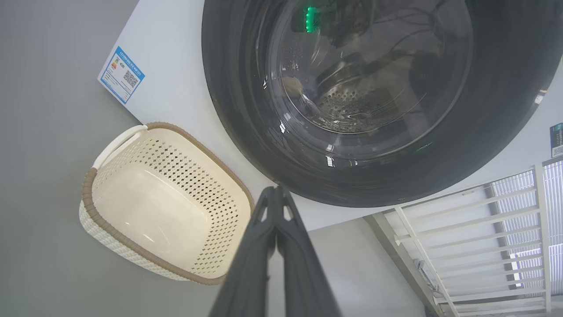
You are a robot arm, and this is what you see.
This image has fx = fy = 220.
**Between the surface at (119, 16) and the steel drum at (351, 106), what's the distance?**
About 25.2 inches

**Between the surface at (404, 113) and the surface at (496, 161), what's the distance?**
About 6.9 inches

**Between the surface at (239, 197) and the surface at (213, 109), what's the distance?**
About 8.0 inches

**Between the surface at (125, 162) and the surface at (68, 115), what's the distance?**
About 5.3 inches

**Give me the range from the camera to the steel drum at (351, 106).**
About 13.8 inches

